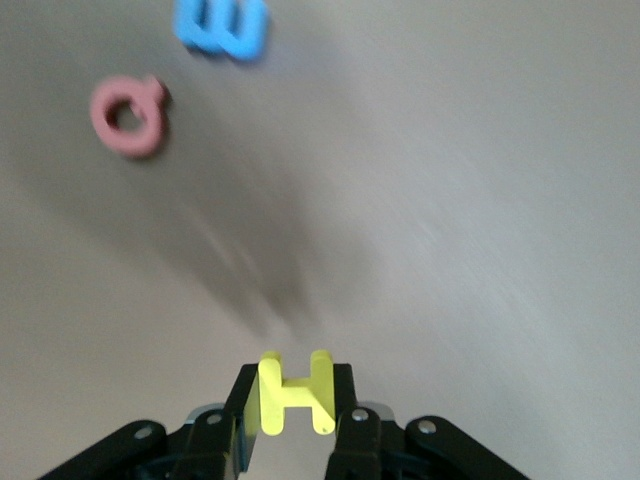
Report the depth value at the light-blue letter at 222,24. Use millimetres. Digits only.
162
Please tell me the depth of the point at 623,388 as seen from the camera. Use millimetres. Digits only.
211
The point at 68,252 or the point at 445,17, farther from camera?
point at 68,252
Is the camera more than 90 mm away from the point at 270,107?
Yep.
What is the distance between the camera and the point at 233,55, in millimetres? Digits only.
172
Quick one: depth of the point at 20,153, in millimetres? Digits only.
187
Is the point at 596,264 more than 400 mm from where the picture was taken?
Nope.
